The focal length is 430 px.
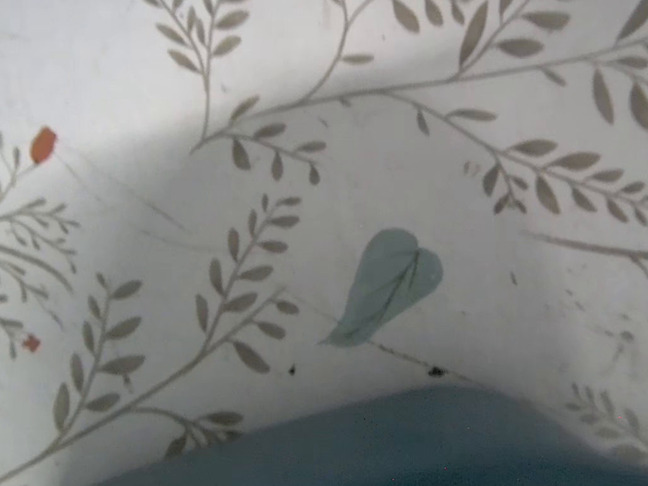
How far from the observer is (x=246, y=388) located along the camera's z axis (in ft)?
0.345

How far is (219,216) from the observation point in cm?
10.7

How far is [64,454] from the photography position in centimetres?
11.3

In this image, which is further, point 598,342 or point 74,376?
point 74,376

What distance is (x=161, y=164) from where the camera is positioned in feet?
0.362

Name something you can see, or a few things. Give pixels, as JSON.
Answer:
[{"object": "tray", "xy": [399, 481]}]

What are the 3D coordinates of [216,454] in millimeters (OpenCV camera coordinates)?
(-24, 46, 104)

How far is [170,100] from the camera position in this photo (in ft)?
0.362

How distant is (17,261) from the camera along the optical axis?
116 millimetres

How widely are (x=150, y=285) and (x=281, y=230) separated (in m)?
0.034

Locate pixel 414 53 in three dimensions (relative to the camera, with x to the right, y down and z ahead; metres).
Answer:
(0.022, -0.042, 0.100)

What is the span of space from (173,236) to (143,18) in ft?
0.164

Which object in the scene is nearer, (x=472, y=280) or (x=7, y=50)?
(x=472, y=280)

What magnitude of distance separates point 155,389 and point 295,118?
0.069m

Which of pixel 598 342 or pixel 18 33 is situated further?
pixel 18 33

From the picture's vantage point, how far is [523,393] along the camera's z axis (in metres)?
0.092

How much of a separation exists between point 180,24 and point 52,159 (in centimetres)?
4.4

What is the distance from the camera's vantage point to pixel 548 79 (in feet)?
0.307
